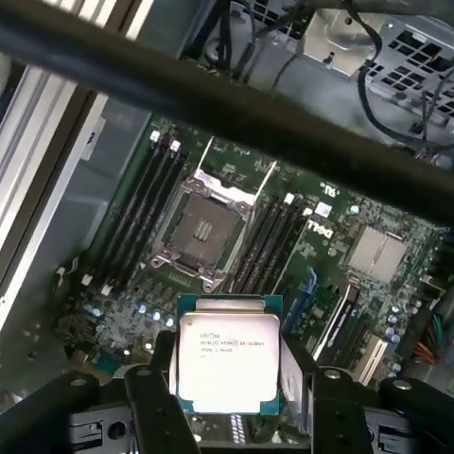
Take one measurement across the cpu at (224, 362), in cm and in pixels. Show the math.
Physical size ≈ 5.0 cm
Opposite edges: (223, 413), (226, 295)
Size in pixels = sqrt((226 - 223)^2 + (413 - 295)^2) = 118 px
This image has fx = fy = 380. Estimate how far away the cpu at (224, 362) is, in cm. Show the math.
Depth = focal length * physical size / size in pixels = 380 * 5.0 / 118 = 16.1 cm
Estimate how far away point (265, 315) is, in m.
0.160
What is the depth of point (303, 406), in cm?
11.5
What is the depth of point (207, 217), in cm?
35.6
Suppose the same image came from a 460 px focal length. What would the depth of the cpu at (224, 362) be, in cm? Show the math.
Depth = focal length * physical size / size in pixels = 460 * 5.0 / 118 = 19.5 cm
